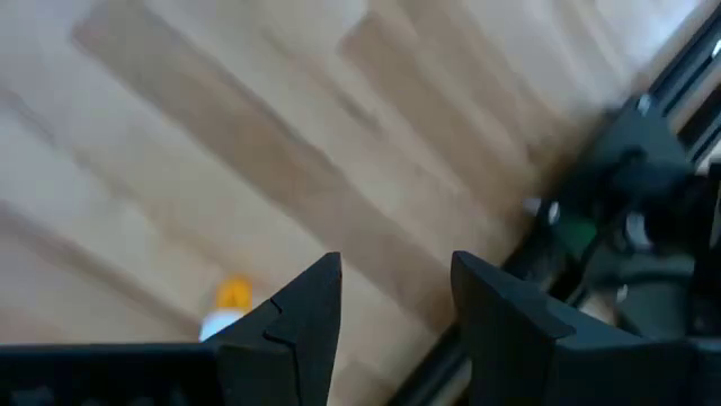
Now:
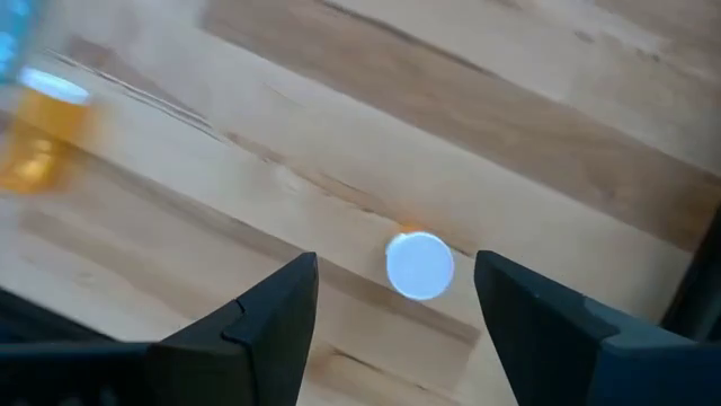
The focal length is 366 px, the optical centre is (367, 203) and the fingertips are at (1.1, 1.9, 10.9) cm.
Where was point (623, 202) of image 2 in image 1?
[407, 294]
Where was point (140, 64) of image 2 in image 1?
out of view
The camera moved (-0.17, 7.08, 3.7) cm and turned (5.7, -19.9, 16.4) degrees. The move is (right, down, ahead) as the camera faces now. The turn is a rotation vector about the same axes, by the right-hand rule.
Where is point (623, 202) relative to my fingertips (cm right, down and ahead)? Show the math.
Same point in image 1: (407, 294)
Lens distortion: small
With the camera's turn undone = (407, 294) rotated by (-5.7, 19.9, -16.4) degrees = (584, 310)
Disparity in y = 310 − 202 = 108 px
Pixels from centre = 310 − 203 = 107 px
Depth = (focal length × move down − pixels from centre × move ahead) ÷ disparity = (366 × 7.08 − 107 × 3.7) ÷ 108 = (2591.28 − 395.9) ÷ 108 = 2195.38 ÷ 108 = 20.3 cm
Right of the camera = (x − centre x) × depth ÷ focal length = (623 − 367) × 20.3 ÷ 366 = 14.2 cm
Down from the camera = (y − centre y) × depth ÷ focal length = (202 − 203) × 20.3 ÷ 366 = -0.1 cm
From the fingertips = (right, down, depth) − fingertips = (14.2, -0.1, 20.3) − (1.1, 1.9, 10.9) = (13.1, -2.0, 9.4) cm
Would closing now pinch that exact spot? no
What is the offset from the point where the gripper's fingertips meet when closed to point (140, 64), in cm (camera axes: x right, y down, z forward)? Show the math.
Same point in image 1: out of view, so can't triangulate
Depth by eye ≈ 20.2 cm
Right of the camera ≈ -12.7 cm
Down from the camera ≈ -7.7 cm
From the fingertips = (right, down, depth) − fingertips = (-12.7, -7.7, 20.2) − (1.1, 1.9, 10.9) = (-13.8, -9.6, 9.3) cm
Would closing now pinch that exact spot? no
